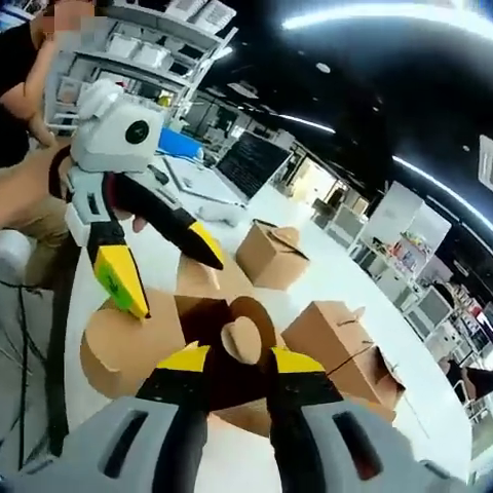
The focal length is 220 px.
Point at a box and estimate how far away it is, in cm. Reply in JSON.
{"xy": [269, 257], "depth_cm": 36.5}
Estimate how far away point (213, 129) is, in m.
5.193
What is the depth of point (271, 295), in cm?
39.6
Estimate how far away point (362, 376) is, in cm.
19.0
